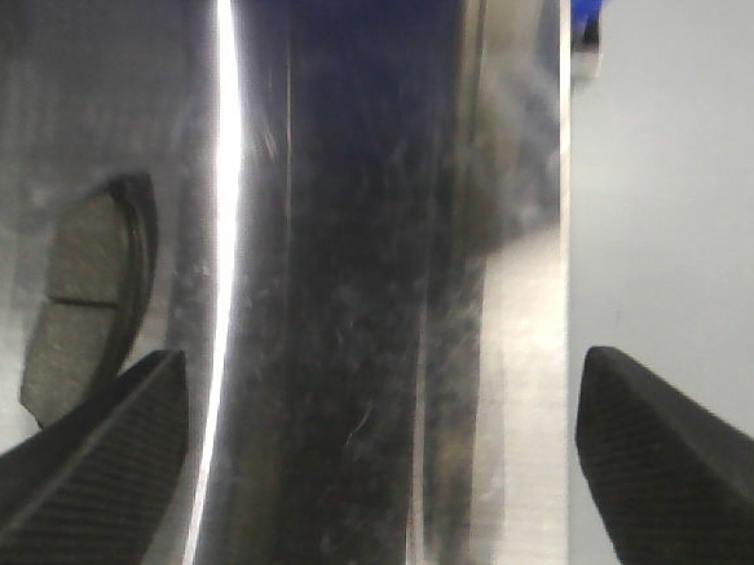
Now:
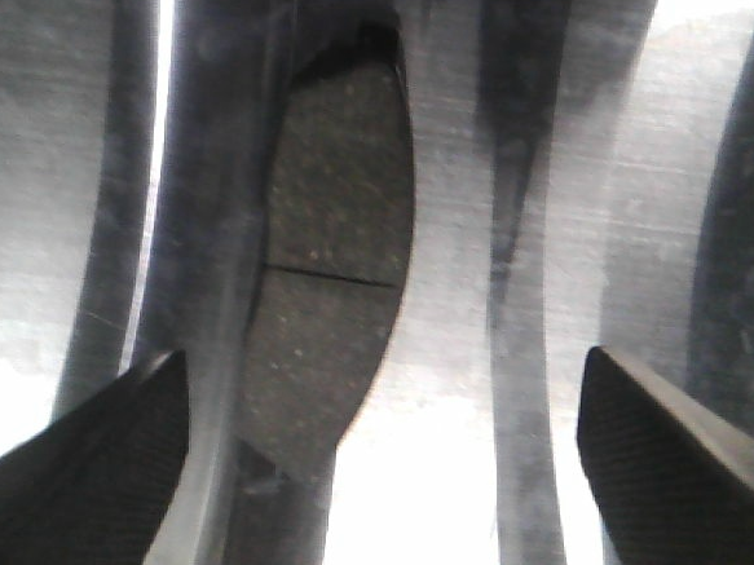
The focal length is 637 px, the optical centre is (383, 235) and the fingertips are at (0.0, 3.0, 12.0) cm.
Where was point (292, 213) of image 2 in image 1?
[60, 268]
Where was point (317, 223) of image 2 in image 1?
[72, 272]
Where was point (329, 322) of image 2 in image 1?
[75, 328]
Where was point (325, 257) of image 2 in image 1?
[75, 290]
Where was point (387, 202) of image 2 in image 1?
[109, 258]
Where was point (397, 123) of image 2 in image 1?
[115, 219]
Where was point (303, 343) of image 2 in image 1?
[60, 342]
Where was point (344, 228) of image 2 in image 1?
[86, 273]
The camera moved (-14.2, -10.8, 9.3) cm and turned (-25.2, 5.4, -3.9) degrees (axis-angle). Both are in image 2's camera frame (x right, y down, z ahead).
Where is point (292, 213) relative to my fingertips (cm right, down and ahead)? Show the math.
In image 1: (60, 268)
Lens distortion: small
Without the rotation = (60, 268) rotated by (25.2, -5.4, 3.9) degrees = (-46, -61)
Parallax in x = -46 - 292 = -338 px
Pixels from centre = -46 - 383 = -429 px
Depth = (focal length * move right - pixels from centre * move ahead) / parallax = (637 * (-14.2) - (-429) * 9.3) / (-338) = (-9045.4 - (-3989.7)) / (-338) = -5055.7 / (-338) = 15.0 cm
Right of the camera = (x - centre x) * depth / focal length = (292 - 383) * 15.0 / 637 = -2.1 cm
Down from the camera = (y - centre y) * depth / focal length = (213 - 235) * 15.0 / 637 = -0.5 cm
Offset = (right, down, depth) - fingertips = (-2.1, -0.5, 15.0) - (0.0, 3.0, 12.0) = (-2.1, -3.5, 3.0) cm
Between the fingers? no
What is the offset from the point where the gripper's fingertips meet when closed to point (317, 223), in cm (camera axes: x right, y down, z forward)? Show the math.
In image 1: (72, 272)
Lens distortion: small
Without the rotation = (72, 272) rotated by (25.2, -5.4, 3.9) degrees = (-30, -55)
Parallax in x = -30 - 317 = -347 px
Pixels from centre = -30 - 383 = -413 px
Depth = (focal length * move right - pixels from centre * move ahead) / parallax = (637 * (-14.2) - (-413) * 9.3) / (-347) = (-9045.4 - (-3840.9)) / (-347) = -5204.5 / (-347) = 15.0 cm
Right of the camera = (x - centre x) * depth / focal length = (317 - 383) * 15.0 / 637 = -1.6 cm
Down from the camera = (y - centre y) * depth / focal length = (223 - 235) * 15.0 / 637 = -0.3 cm
Offset = (right, down, depth) - fingertips = (-1.6, -0.3, 15.0) - (0.0, 3.0, 12.0) = (-1.6, -3.3, 3.0) cm
Between the fingers? no
